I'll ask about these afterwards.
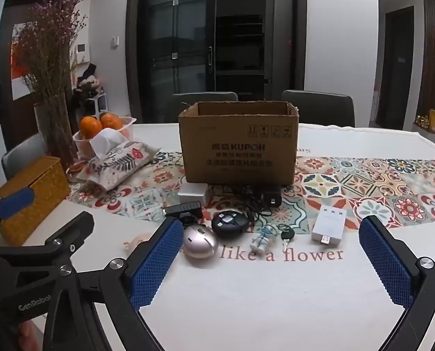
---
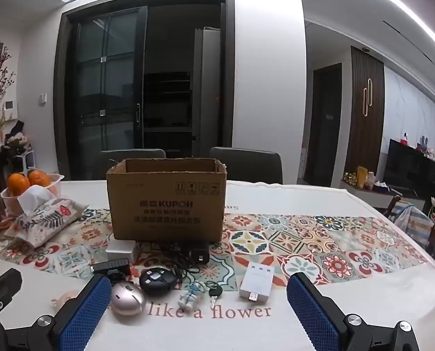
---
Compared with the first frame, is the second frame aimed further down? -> No.
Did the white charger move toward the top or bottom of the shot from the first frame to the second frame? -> Bottom.
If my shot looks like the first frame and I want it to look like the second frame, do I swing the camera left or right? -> Right.
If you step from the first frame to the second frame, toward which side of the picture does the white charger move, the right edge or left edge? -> Left edge.
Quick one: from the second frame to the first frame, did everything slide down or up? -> Up.
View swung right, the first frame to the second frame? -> Yes.
